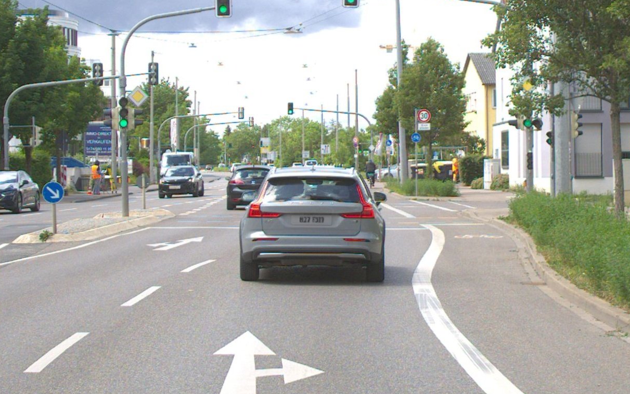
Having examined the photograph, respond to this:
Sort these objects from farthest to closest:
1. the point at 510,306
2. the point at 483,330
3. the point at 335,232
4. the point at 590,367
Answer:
1. the point at 335,232
2. the point at 510,306
3. the point at 483,330
4. the point at 590,367

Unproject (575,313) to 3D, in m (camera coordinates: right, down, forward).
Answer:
(2.69, 1.19, 18.46)

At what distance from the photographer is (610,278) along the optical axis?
1931cm

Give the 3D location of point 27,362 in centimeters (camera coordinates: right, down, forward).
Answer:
(-218, 125, 1353)

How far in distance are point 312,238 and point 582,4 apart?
1005cm

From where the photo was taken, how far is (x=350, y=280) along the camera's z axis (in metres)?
23.4

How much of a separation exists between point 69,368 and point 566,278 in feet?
34.7

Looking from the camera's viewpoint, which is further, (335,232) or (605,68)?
(605,68)

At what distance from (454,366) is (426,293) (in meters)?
7.30

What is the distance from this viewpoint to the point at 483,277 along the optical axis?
80.3 ft

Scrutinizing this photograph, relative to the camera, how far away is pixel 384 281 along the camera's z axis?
72.7 ft

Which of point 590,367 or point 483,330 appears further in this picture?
point 483,330

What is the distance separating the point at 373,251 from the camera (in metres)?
21.6

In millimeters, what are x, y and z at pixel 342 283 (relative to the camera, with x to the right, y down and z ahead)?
(349, 1090, 22719)

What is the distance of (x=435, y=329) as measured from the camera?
16.6m

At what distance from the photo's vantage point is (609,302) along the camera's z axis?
18.4 metres

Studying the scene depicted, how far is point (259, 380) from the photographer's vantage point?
41.2ft

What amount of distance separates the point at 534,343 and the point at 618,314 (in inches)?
88.5

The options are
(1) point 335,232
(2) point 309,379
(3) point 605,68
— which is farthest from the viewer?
(3) point 605,68

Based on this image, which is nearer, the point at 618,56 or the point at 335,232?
the point at 335,232

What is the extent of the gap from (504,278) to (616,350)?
9345 millimetres

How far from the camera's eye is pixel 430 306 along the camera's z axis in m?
19.2

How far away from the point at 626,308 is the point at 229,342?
457 cm
